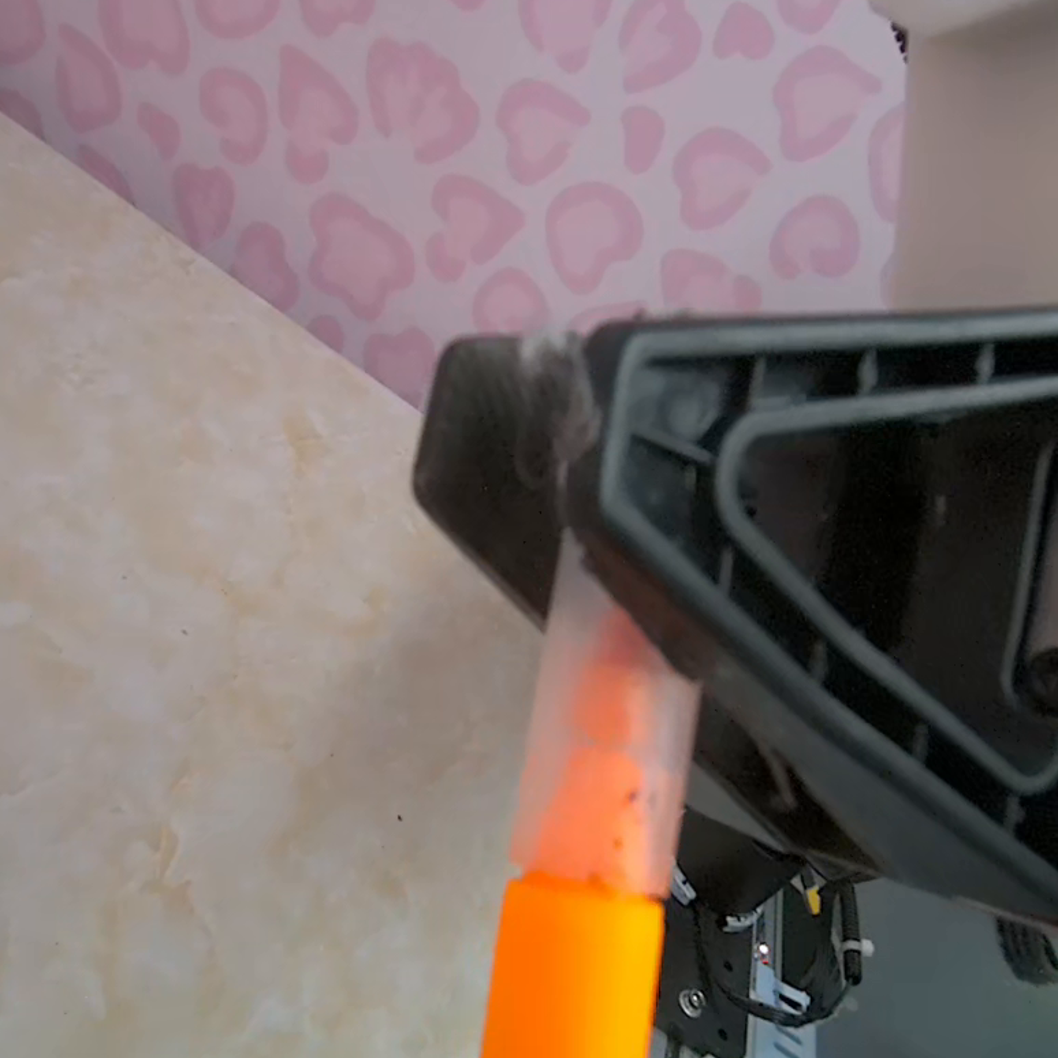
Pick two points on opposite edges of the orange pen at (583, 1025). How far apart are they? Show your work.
Physical span ≈ 1.4 cm
Edges: (487, 1012), (650, 1034)
Apparent span = √((650 − 487)² + (1034 − 1012)²) = 164 px
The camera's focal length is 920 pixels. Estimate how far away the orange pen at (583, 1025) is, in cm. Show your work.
Depth = focal length × physical span ÷ apparent span = 920 × 1.4 ÷ 164 = 7.9 cm
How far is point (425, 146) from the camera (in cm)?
67.2
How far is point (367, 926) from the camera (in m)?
0.41
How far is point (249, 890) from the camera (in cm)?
39.0
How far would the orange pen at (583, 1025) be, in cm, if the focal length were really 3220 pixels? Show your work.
Depth = focal length × physical span ÷ apparent span = 3220 × 1.4 ÷ 164 = 27.5 cm
